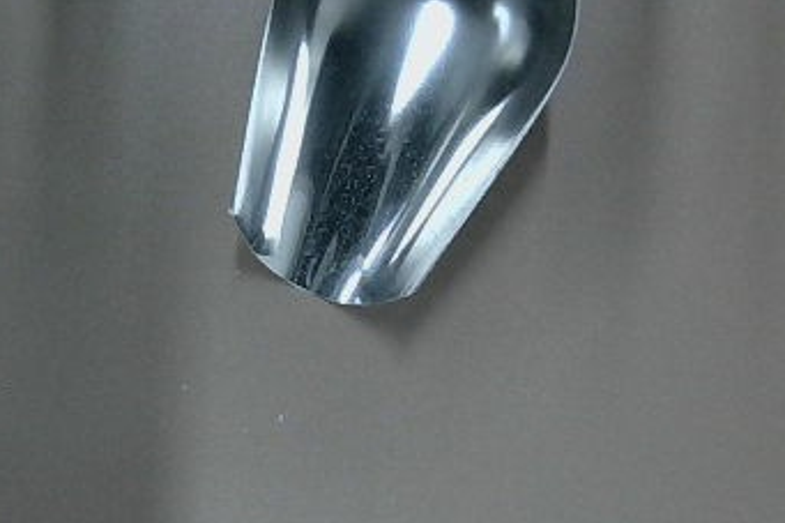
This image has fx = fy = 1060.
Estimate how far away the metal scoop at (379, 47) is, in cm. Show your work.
Actual size ≈ 9.2 cm
Edges: (273, 12), (544, 102)
Size in the image = √((544 − 273)² + (102 − 12)²) = 286 px
Depth = focal length × actual size ÷ size in the image = 1060 × 9.2 ÷ 286 = 34.1 cm
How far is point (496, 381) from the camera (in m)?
0.38
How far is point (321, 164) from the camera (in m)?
0.35
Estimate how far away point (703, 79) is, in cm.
37.4
